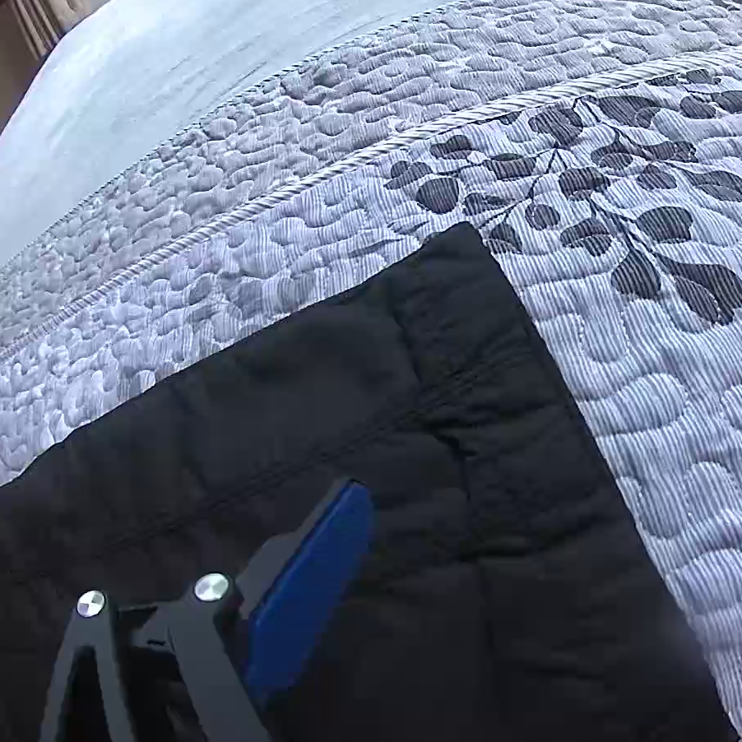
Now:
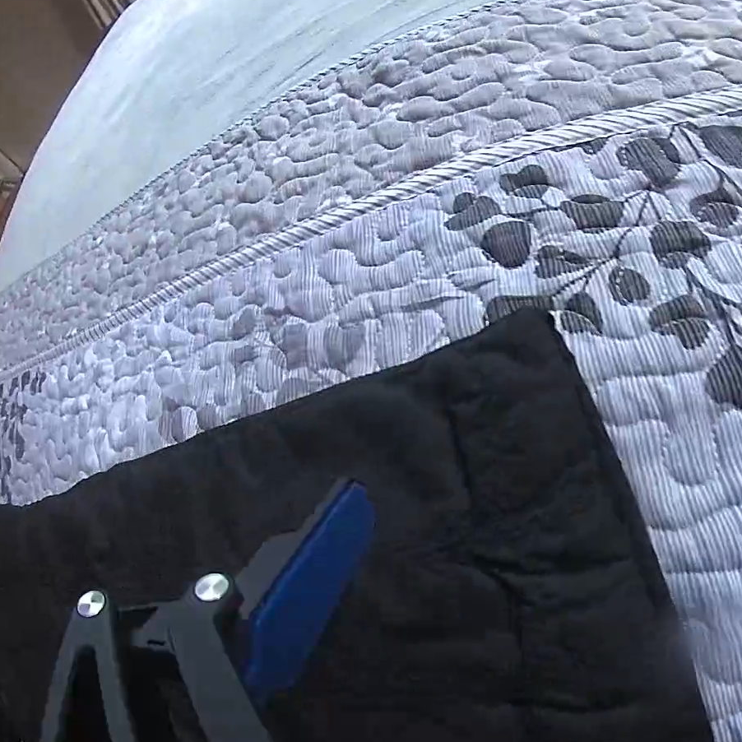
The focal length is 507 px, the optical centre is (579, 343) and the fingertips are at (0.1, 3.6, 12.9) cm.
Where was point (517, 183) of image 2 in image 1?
[445, 150]
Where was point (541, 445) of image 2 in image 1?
[476, 317]
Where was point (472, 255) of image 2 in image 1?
[409, 206]
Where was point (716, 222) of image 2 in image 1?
[613, 166]
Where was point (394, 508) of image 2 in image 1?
[346, 403]
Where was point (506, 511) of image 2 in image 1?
[448, 376]
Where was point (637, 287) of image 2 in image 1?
[550, 216]
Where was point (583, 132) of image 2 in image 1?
[500, 108]
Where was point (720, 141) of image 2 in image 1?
[615, 108]
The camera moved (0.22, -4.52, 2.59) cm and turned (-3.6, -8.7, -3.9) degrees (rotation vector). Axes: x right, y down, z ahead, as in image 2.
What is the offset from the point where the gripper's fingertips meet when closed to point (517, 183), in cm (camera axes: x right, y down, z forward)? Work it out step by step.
Same point in image 1: (445, 150)
Lens distortion: too large to triangulate
Estimated depth ≈ 20.4 cm
Right of the camera ≈ -2.6 cm
Down from the camera ≈ -6.7 cm
Offset = (right, down, depth) - fingertips = (-2.6, -6.7, 20.4) - (0.1, 3.6, 12.9) = (-2.7, -10.3, 7.5) cm
Between the fingers? no
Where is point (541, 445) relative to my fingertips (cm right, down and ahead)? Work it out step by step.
Same point in image 1: (476, 317)
Lens distortion: small
Corrected for the turn = (476, 317) rotated by (3.6, 8.7, 3.9) degrees = (557, 281)
Shift in y = 281 - 445 = -164 px
Pixels from centre = 281 - 343 = -62 px
Depth = (focal length * move down - pixels from centre * move ahead) / shift = (507 * (-4.52) - (-62) * 2.59) / (-164) = (-2291.64 - (-160.58)) / (-164) = -2131.06 / (-164) = 13.0 cm
Right of the camera = (x - centre x) * depth / focal length = (541 - 579) * 13.0 / 507 = -1.0 cm
Down from the camera = (y - centre y) * depth / focal length = (445 - 343) * 13.0 / 507 = 2.6 cm
Offset = (right, down, depth) - fingertips = (-1.0, 2.6, 13.0) - (0.1, 3.6, 12.9) = (-1.1, -1.0, 0.1) cm
Between the fingers? yes
